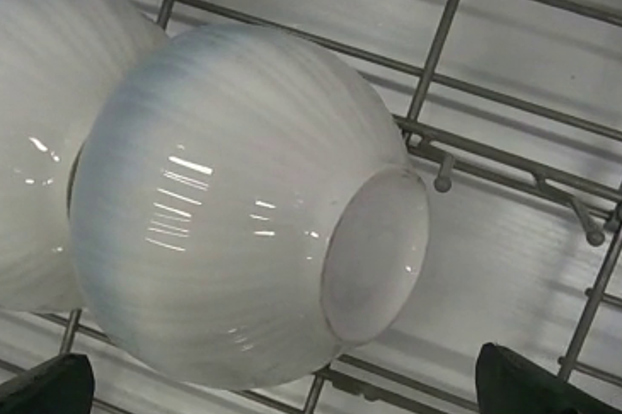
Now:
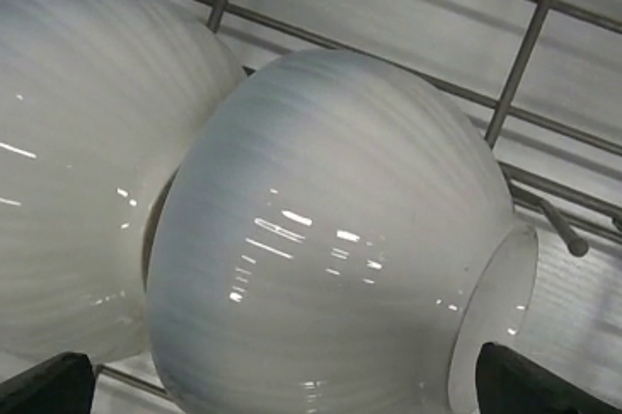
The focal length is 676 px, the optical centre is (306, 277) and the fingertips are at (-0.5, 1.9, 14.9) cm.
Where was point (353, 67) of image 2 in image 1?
[244, 33]
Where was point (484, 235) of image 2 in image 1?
[352, 175]
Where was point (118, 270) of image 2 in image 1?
[50, 216]
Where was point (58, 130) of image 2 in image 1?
[0, 101]
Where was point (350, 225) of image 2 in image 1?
[228, 167]
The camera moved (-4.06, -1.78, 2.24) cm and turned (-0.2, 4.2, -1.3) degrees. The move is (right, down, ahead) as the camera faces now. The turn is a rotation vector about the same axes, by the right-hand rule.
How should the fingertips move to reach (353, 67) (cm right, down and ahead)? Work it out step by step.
Match in image 1: (244, 33)
Lens distortion: small
With the camera's turn undone = (244, 33) rotated by (0.2, -4.2, 1.3) degrees = (199, 26)
Disparity in x = 199 - 353 = -154 px
Pixels from centre = 199 - 306 = -107 px
Depth = (focal length · move right - pixels from centre · move ahead) / disparity = (676 · (-4.06) - (-107) · 2.24) / (-154) = (-2744.56 - (-239.68)) / (-154) = -2504.88 / (-154) = 16.3 cm
Right of the camera = (x - centre x) · depth / focal length = (353 - 306) · 16.3 / 676 = 1.1 cm
Down from the camera = (y - centre y) · depth / focal length = (67 - 277) · 16.3 / 676 = -5.1 cm
Offset = (right, down, depth) - fingertips = (1.1, -5.1, 16.3) - (-0.5, 1.9, 14.9) = (1.6, -7.0, 1.4) cm
Between the fingers? no
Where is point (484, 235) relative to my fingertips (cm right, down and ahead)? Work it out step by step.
Match in image 1: (352, 175)
Lens distortion: small
With the camera's turn undone = (352, 175) rotated by (0.2, -4.2, 1.3) degrees = (305, 173)
Disparity in x = 305 - 484 = -179 px
Pixels from centre = 305 - 306 = -1 px
Depth = (focal length · move right - pixels from centre · move ahead) / disparity = (676 · (-4.06) - (-1) · 2.24) / (-179) = (-2744.56 - (-2.24)) / (-179) = -2742.32 / (-179) = 15.3 cm
Right of the camera = (x - centre x) · depth / focal length = (484 - 306) · 15.3 / 676 = 4.0 cm
Down from the camera = (y - centre y) · depth / focal length = (235 - 277) · 15.3 / 676 = -1.0 cm
Offset = (right, down, depth) - fingertips = (4.0, -1.0, 15.3) - (-0.5, 1.9, 14.9) = (4.5, -2.9, 0.4) cm
Between the fingers? no
